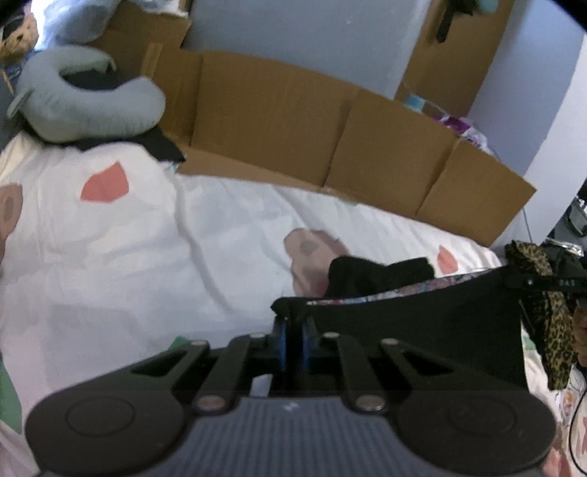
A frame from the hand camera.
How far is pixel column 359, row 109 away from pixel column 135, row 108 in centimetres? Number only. 36.9
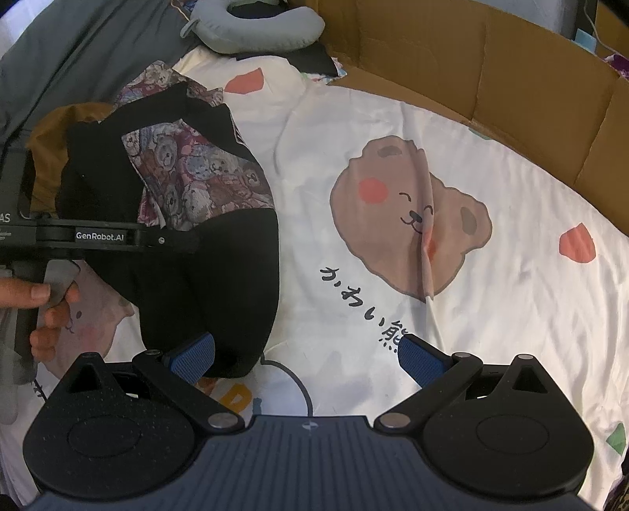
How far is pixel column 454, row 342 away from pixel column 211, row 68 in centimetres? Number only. 64.1
